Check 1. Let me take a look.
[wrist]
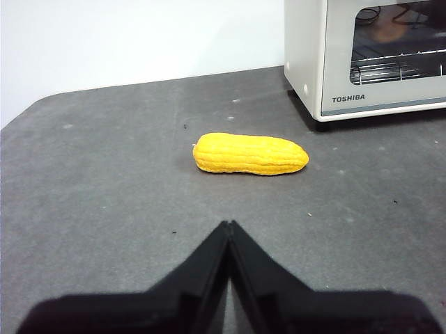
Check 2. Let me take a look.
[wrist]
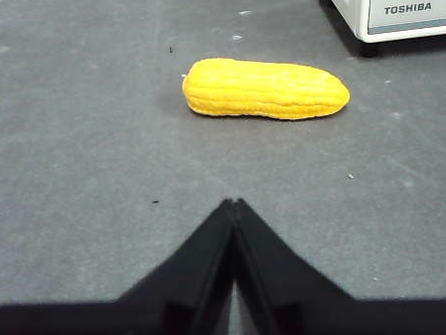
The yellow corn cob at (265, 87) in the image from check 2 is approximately 0.044 m in width.
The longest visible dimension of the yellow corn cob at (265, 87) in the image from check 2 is 0.136 m.
